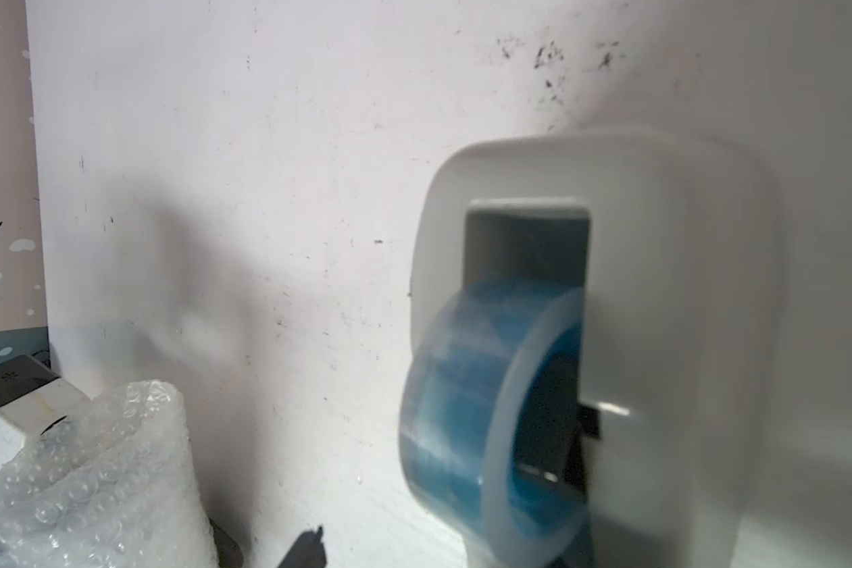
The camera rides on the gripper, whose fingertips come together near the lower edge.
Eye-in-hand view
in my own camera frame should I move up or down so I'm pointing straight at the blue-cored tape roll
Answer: Up.
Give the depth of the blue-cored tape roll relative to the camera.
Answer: 71 mm.
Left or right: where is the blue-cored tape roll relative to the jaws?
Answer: Right.
